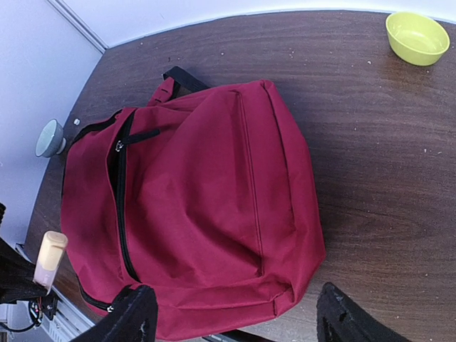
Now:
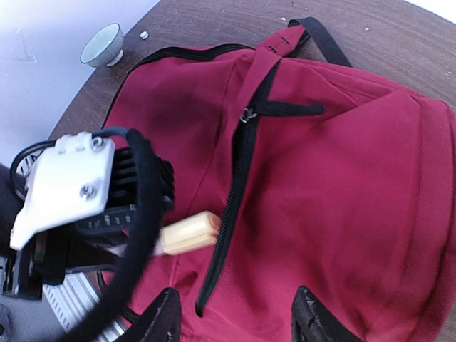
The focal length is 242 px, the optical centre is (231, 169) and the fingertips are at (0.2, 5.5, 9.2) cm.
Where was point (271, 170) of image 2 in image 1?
[144, 173]
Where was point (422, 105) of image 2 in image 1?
[240, 91]
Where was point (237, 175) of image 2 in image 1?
[119, 184]
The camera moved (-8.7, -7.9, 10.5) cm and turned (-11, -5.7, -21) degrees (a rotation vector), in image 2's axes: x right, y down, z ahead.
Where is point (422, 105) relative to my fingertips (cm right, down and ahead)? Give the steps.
Same point in image 1: (240, 91)
Lens distortion: too large to triangulate
Estimated depth: about 15.6 cm
Right of the camera: about 16.3 cm
Down from the camera: about -5.5 cm
From the fingertips = (right, down, depth) - fingertips = (16.3, -5.5, 15.6) - (0.2, 5.5, 9.2) = (16.1, -11.0, 6.4) cm
Between the fingers? no
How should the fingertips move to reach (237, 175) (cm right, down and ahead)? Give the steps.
Same point in image 1: (119, 184)
Lens distortion: too large to triangulate
Estimated depth: about 14.3 cm
Right of the camera = (x - centre x) * depth / focal length = (237 - 231) * 14.3 / 242 = 0.4 cm
Down from the camera = (y - centre y) * depth / focal length = (175 - 169) * 14.3 / 242 = 0.4 cm
From the fingertips = (right, down, depth) - fingertips = (0.4, 0.4, 14.3) - (0.2, 5.5, 9.2) = (0.2, -5.1, 5.1) cm
Between the fingers? no
